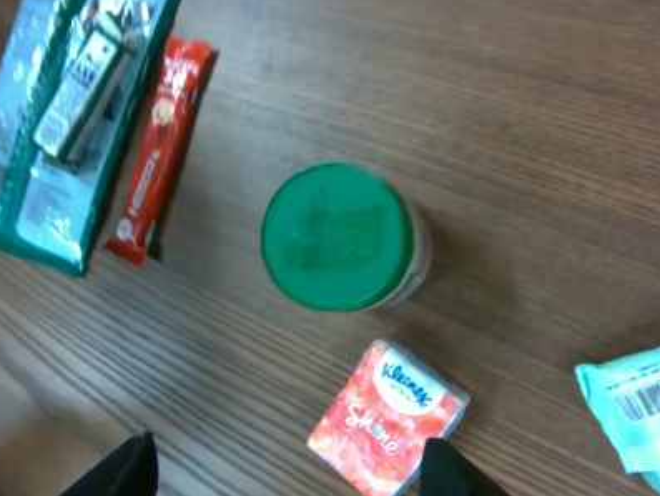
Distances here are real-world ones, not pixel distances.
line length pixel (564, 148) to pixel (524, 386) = 0.124 m
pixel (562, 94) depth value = 0.288 m
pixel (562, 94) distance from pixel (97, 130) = 0.297 m
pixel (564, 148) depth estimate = 0.286 m
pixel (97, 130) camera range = 0.373 m
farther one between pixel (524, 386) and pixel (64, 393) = pixel (64, 393)
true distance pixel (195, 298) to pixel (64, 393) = 0.137 m
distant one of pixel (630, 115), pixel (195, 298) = pixel (195, 298)
